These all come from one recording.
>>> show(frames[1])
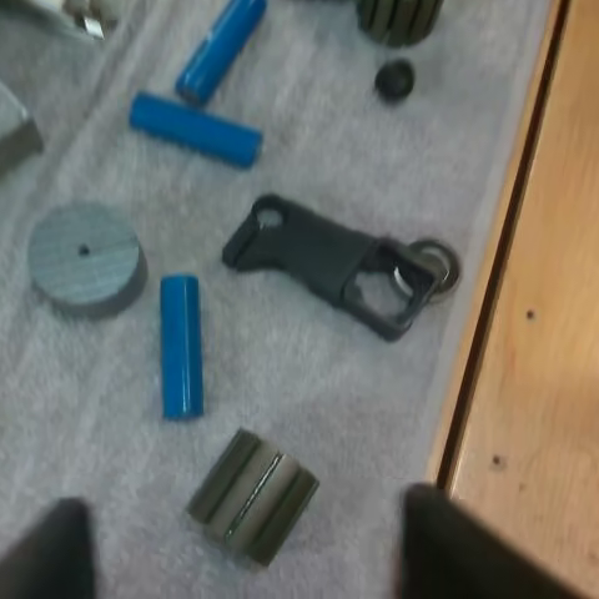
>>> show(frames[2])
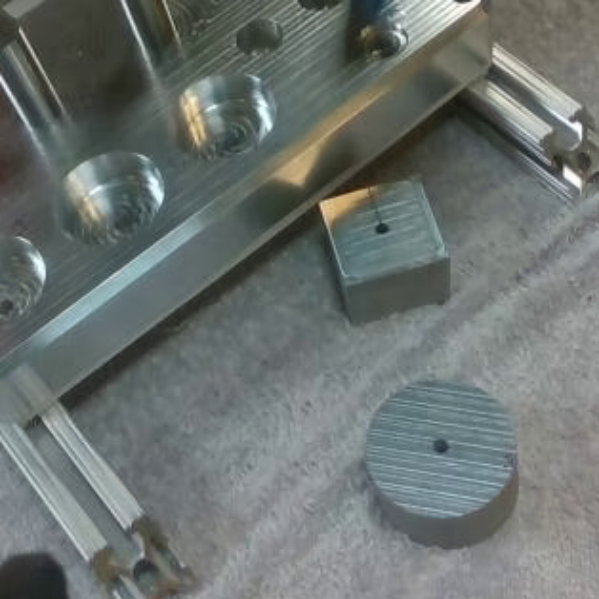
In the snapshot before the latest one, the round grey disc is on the left.
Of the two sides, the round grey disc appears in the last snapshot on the right.
